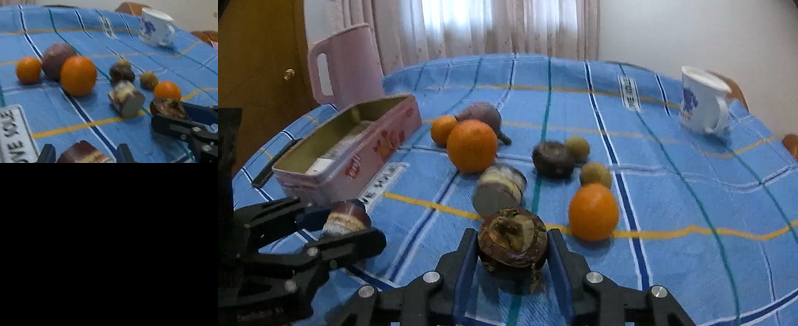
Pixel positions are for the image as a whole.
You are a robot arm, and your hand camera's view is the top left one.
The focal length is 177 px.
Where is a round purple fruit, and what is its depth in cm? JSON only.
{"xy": [59, 60], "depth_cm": 21.0}
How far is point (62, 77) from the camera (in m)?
0.197
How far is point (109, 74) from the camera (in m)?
0.273
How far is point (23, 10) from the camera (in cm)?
39.2
